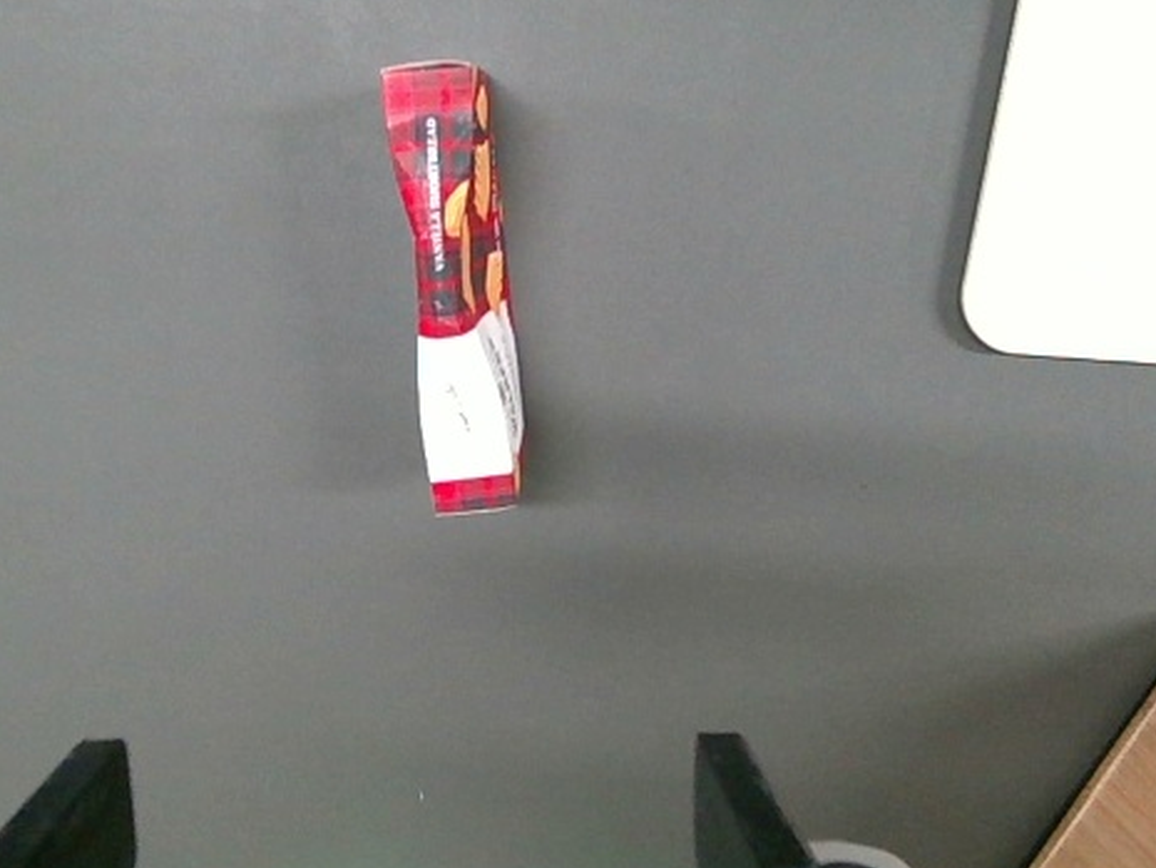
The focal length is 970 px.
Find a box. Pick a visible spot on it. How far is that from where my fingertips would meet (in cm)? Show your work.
Where the fingertips would meet: at (405, 742), depth: about 16.3 cm
Box: at (433, 103), depth: about 42.6 cm
Forward = object depth - fingertip depth = 42.6 - 16.3 = 26.3 cm
Right of the fingertips: about -0.7 cm
Down from the fingertips: about -19.9 cm
Total distance = sqrt(forward^2 + right^2 + down^2) = sqrt(26.3^2 + (-0.7)^2 + (-19.9)^2) = 33.0 cm
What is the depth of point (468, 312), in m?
0.459
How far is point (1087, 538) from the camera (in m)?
0.571
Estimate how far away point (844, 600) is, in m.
0.589
